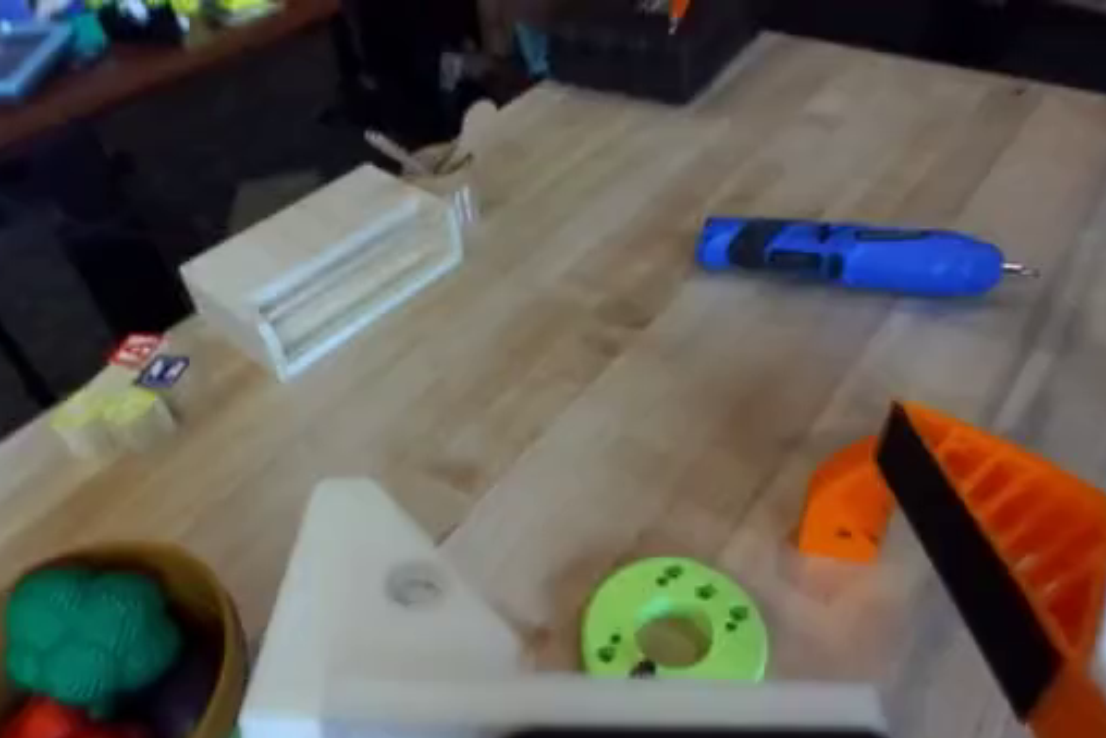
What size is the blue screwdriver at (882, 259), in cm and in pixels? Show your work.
True span ≈ 23.2 cm
Edges: (698, 246), (1024, 270)
Span in pixels = √((1024 − 698)² + (270 − 246)²) = 327 px
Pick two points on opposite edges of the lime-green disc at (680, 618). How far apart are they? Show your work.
True span ≈ 8.7 cm
Edges: (584, 616), (761, 620)
Span in pixels = √((761 − 584)² + (620 − 616)²) = 177 px
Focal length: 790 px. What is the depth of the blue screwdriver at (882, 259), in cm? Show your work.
Depth = focal length × true span / span in pixels = 790 × 23.2 / 327 = 56.0 cm
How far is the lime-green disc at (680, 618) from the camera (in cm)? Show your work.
Depth = focal length × true span / span in pixels = 790 × 8.7 / 177 = 38.8 cm
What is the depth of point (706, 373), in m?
0.551
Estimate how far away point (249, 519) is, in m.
0.500
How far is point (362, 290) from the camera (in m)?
0.626
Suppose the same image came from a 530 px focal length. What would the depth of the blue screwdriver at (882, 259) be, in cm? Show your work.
Depth = focal length × true span / span in pixels = 530 × 23.2 / 327 = 37.6 cm
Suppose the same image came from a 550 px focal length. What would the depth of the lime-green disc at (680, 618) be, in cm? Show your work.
Depth = focal length × true span / span in pixels = 550 × 8.7 / 177 = 27.0 cm
